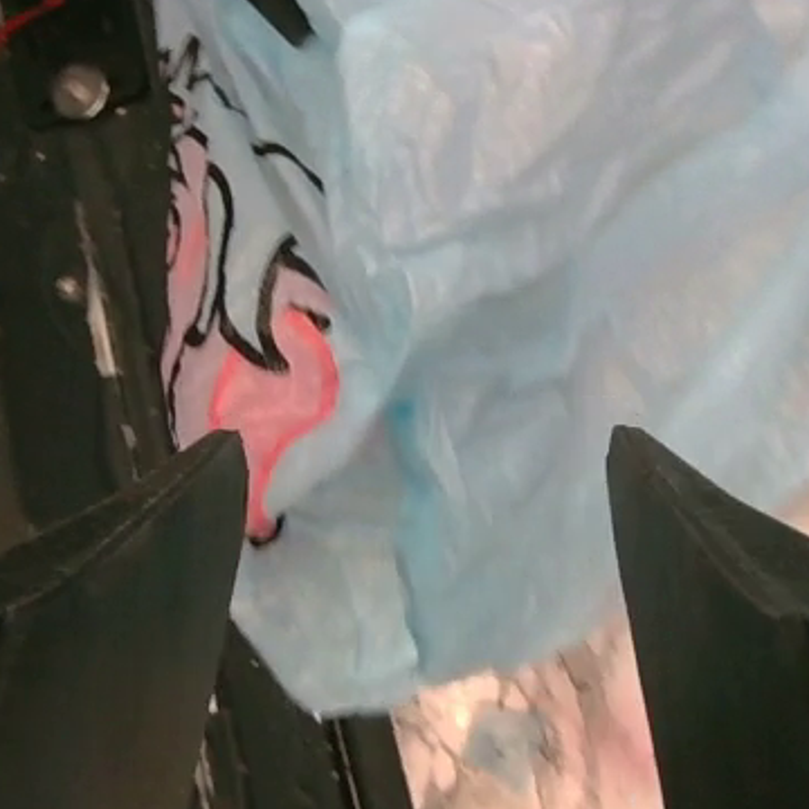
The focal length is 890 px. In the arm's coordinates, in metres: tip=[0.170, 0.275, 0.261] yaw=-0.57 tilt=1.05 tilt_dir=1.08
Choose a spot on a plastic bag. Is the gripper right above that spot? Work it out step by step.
Plastic bag: at (619, 100)
Where the gripper would land: (530, 468)
Gap right in the image ≈ 0.037 m
Gap up in the image ≈ 0.075 m
Image right, in the arm's axes = (cos(yaw), sin(yaw)) = (cos(-0.57), sin(-0.57)) = (0.842, -0.540)
Image up, in the arm's axes = (-sin(yaw), cos(yaw)) = (0.540, 0.842)
Move = gap right * image right + gap up * image up = 0.037 * (0.842, -0.540) + 0.075 * (0.540, 0.842) = (0.072, 0.043) m
New position = tip + move = (0.170, 0.275) + (0.072, 0.043) = (0.242, 0.318) m
Length of the move = sqrt(0.072^2 + 0.043^2) = 0.084 m
Lined up (within 0.02 m)? 0.084 >= 0.02, so no
